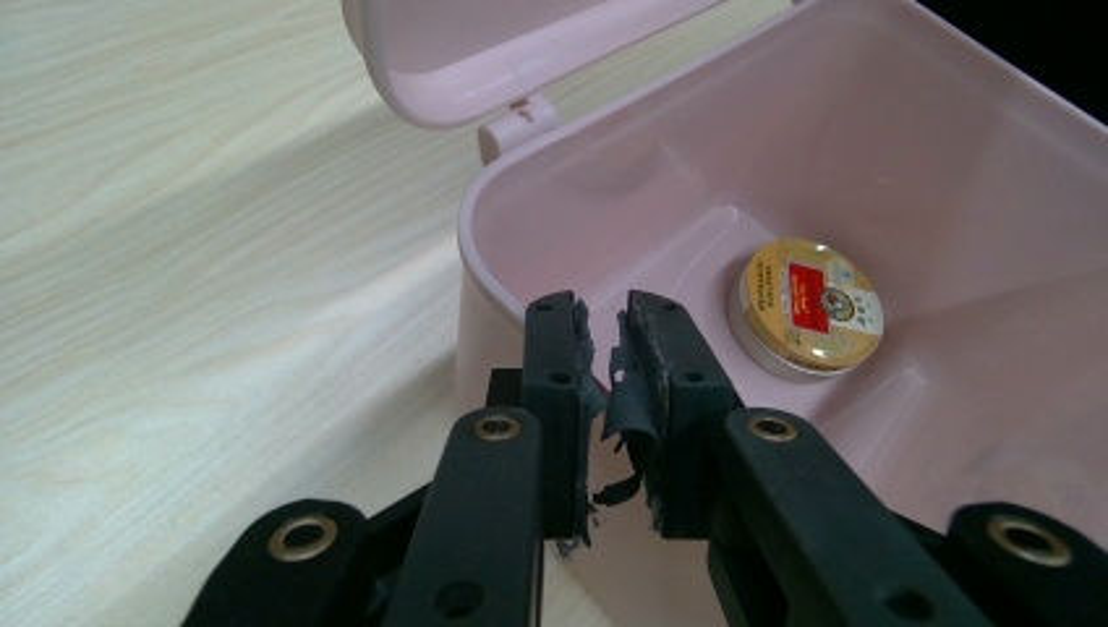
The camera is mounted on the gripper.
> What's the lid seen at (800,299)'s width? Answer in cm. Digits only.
6.9
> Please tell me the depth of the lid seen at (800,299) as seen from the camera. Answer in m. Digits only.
0.265
